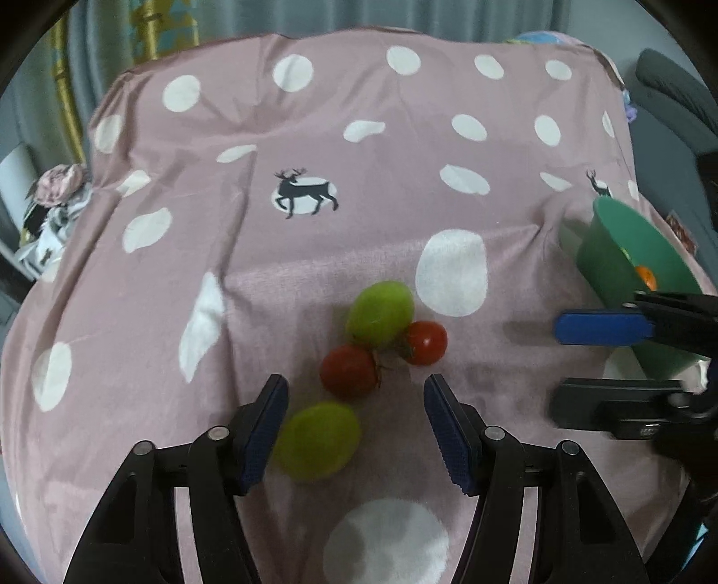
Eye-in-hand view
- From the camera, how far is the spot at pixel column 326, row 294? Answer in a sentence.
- Looking through the camera, the spot at pixel column 326, row 294 is about 17.7 cm away.
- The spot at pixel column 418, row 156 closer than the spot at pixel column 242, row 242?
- No.
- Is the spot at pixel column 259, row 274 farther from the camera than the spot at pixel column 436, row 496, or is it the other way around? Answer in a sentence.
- As for the spot at pixel column 259, row 274 and the spot at pixel column 436, row 496, the farther away is the spot at pixel column 259, row 274.
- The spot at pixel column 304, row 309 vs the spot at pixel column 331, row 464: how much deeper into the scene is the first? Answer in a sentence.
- The difference in camera distance, the spot at pixel column 304, row 309 minus the spot at pixel column 331, row 464, is 6.2 cm.
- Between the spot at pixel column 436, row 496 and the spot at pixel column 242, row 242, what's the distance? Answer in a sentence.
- The estimated distance from the spot at pixel column 242, row 242 to the spot at pixel column 436, row 496 is 22.4 cm.
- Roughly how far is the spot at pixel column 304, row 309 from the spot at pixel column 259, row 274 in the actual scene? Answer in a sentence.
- The straight-line distance between the spot at pixel column 304, row 309 and the spot at pixel column 259, row 274 is 3.7 cm.
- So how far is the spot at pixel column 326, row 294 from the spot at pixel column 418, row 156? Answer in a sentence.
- A string stretched from the spot at pixel column 326, row 294 to the spot at pixel column 418, row 156 would measure 26.6 cm.
